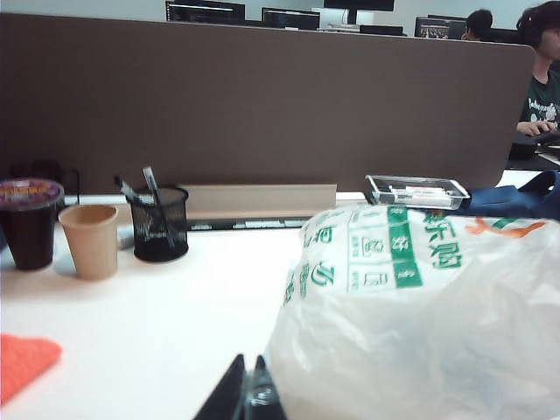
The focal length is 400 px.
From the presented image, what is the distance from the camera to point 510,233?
369 millimetres

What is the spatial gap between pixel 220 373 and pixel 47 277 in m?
0.309

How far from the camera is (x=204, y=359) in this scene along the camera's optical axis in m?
0.437

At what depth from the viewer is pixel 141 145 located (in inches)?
29.61

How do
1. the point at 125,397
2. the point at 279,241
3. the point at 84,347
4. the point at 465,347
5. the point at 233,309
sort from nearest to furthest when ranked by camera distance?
the point at 465,347, the point at 125,397, the point at 84,347, the point at 233,309, the point at 279,241

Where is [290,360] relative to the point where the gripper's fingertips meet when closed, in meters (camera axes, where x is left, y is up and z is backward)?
(-0.011, -0.087, -0.239)

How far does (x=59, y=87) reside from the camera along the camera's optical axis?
2.249ft

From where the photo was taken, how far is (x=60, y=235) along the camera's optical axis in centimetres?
66.8

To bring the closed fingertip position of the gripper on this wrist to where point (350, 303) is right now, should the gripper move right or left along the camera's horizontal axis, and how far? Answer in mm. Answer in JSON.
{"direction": "right", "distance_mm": 64}

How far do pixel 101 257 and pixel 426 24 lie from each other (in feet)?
14.786

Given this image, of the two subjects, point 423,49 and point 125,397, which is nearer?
point 125,397

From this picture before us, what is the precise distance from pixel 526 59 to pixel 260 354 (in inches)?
31.56

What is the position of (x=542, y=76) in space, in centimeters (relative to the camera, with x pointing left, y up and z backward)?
(-123.3, 65.0, -192.4)

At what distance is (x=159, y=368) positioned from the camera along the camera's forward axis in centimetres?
42.2

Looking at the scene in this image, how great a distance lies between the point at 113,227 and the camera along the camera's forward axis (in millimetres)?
544

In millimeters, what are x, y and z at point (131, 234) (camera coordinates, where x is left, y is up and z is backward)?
(256, -38, -654)

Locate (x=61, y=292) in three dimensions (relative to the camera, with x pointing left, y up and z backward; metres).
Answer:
(0.300, -0.108, -0.530)

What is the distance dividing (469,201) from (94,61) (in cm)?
75.1

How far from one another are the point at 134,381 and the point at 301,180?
534 millimetres

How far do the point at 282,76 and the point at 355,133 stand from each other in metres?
0.192

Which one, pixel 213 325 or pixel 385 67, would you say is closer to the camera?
pixel 213 325

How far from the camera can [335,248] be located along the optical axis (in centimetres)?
41.2

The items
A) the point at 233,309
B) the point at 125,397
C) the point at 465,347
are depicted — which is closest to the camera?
the point at 465,347

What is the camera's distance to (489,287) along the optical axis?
1.092 ft

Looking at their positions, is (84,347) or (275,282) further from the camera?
(275,282)

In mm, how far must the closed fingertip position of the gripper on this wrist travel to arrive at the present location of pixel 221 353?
378

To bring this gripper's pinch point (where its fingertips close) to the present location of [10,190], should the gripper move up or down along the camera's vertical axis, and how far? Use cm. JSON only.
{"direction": "up", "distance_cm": 6.6}
